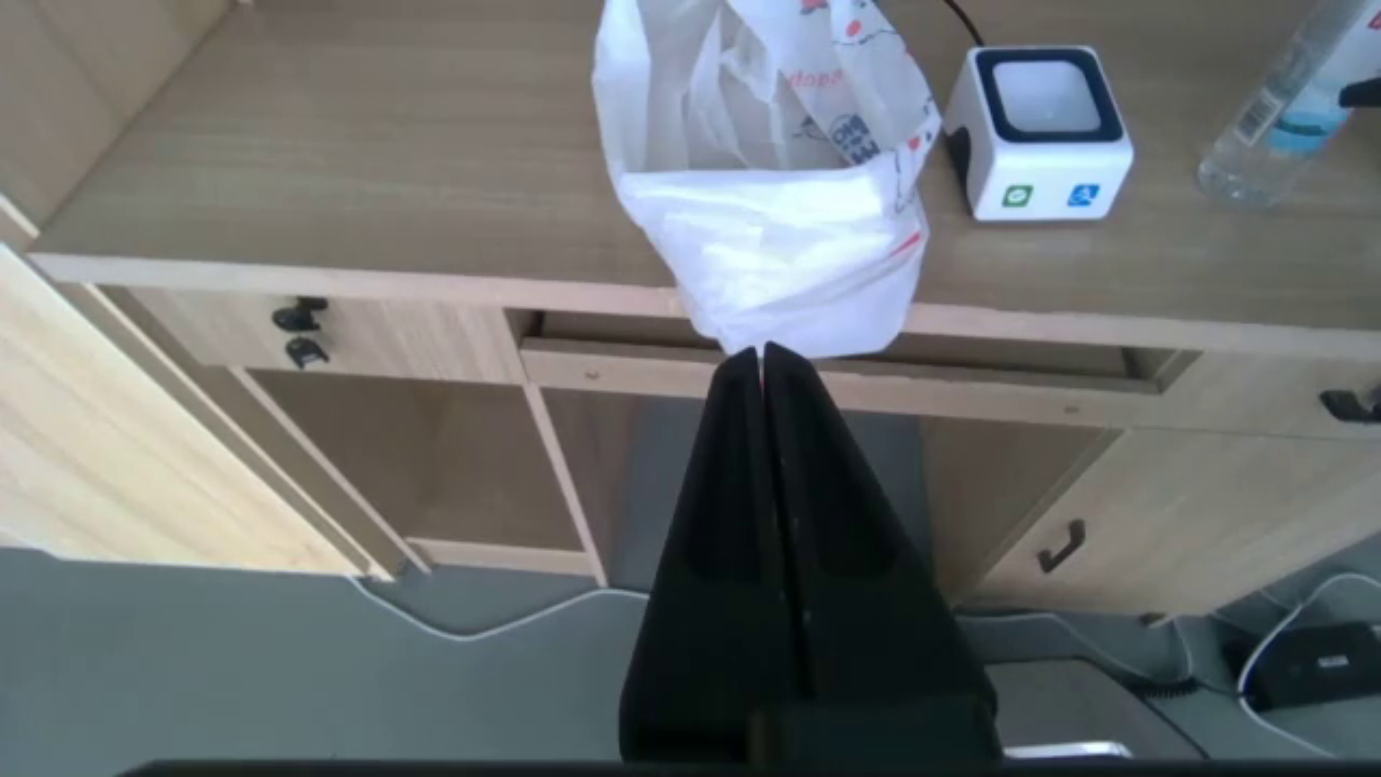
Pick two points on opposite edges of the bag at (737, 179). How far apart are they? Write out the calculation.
Real size ≈ 16.4 cm
Opposite edges: (611, 179), (918, 179)
Size in pixels = 918 - 611 = 307 px
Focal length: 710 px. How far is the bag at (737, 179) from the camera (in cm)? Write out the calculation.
Distance = focal length · real size / size in pixels = 710 · 16.4 / 307 = 37.9 cm
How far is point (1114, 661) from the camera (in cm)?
95.9
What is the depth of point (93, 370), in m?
0.56
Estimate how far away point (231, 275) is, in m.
0.46
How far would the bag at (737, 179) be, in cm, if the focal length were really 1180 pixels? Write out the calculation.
Distance = focal length · real size / size in pixels = 1180 · 16.4 / 307 = 63.0 cm
